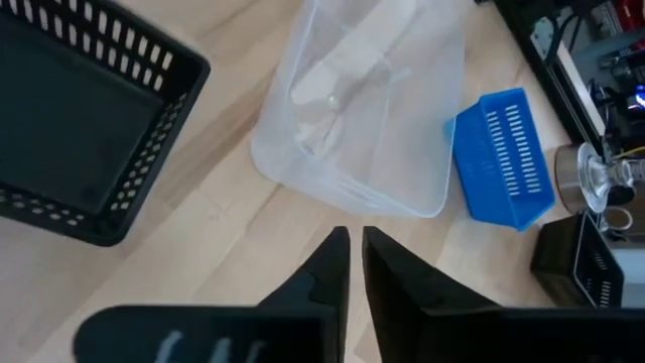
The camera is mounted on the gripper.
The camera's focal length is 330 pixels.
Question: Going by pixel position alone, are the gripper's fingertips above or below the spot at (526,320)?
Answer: above

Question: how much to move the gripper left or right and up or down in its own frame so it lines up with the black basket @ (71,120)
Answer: 15.6 centimeters left, 2.4 centimeters up

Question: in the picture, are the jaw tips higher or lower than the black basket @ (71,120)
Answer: lower

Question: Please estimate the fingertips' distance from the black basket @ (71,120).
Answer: 18.2 centimeters

